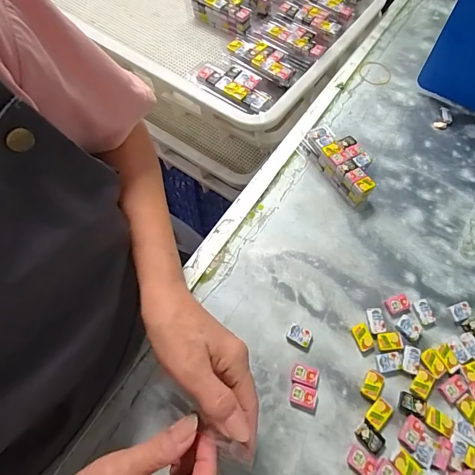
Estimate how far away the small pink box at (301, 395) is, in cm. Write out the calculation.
Endpoints: (289, 394), (317, 402)
Actual size ~ 2.9 cm
Apparent size = sqrt((317 - 289)**2 + (402 - 394)**2) = 29 px
Focal length ~ 360 px
Depth = focal length * actual size / apparent size = 360 * 2.9 / 29 = 36.0 cm
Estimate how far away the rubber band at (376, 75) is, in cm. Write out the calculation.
Endpoints: (358, 74), (391, 74)
Actual size ~ 5.8 cm
Apparent size = 391 - 358 = 33 px
Depth = focal length * actual size / apparent size = 360 * 5.8 / 33 = 63.3 cm
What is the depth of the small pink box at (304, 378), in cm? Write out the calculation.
Endpoints: (291, 372), (318, 380)
Actual size ~ 3.0 cm
Apparent size = sqrt((318 - 291)**2 + (380 - 372)**2) = 28 px
Depth = focal length * actual size / apparent size = 360 * 3.0 / 28 = 38.6 cm
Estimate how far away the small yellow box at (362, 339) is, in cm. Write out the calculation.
Endpoints: (355, 324), (369, 351)
Actual size ~ 3.3 cm
Apparent size = sqrt((369 - 355)**2 + (351 - 324)**2) = 30 px
Depth = focal length * actual size / apparent size = 360 * 3.3 / 30 = 39.6 cm
